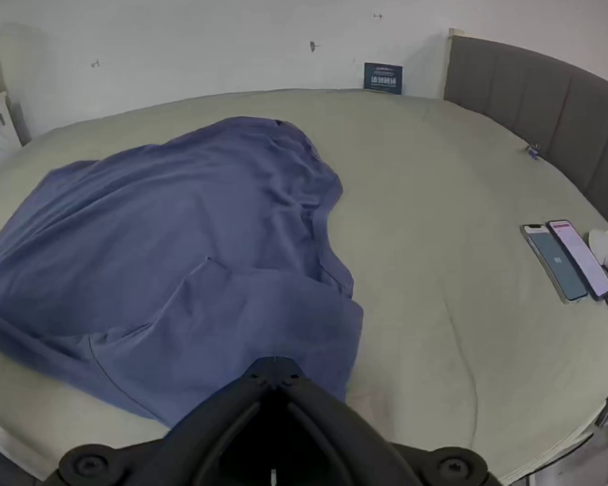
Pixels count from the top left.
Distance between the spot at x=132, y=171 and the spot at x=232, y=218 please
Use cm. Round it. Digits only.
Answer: 24
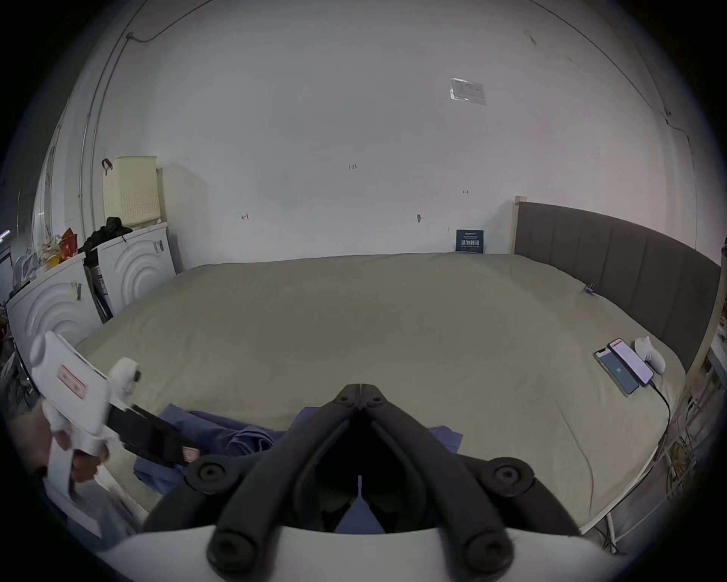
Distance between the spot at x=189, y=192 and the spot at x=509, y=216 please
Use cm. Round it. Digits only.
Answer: 203
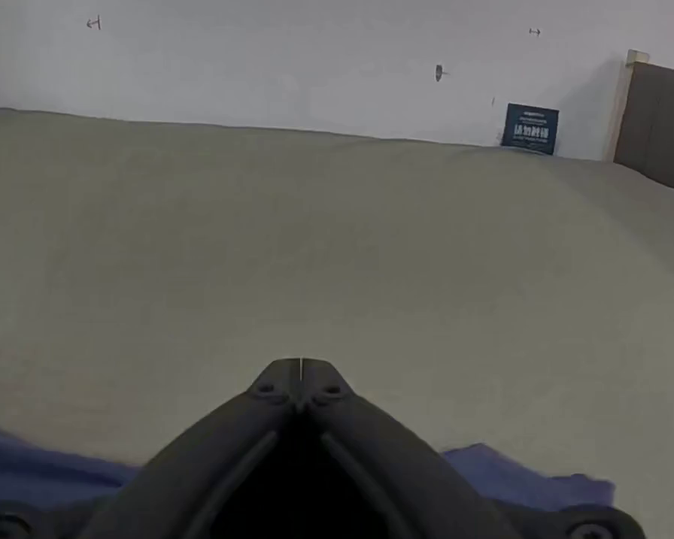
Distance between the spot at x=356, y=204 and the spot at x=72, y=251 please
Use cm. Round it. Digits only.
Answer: 43
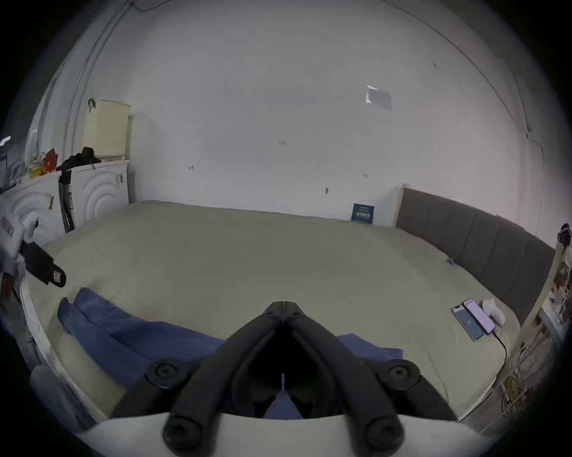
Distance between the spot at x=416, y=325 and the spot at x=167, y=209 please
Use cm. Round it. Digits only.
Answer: 131
